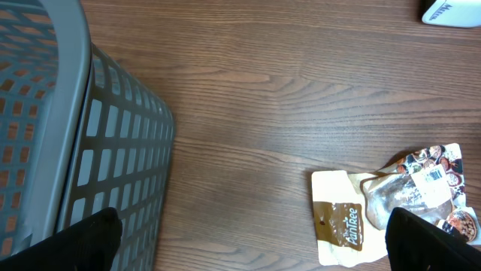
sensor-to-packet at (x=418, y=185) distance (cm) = 33
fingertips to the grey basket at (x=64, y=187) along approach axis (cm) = 5
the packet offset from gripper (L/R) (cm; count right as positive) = 24
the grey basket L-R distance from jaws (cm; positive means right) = -10
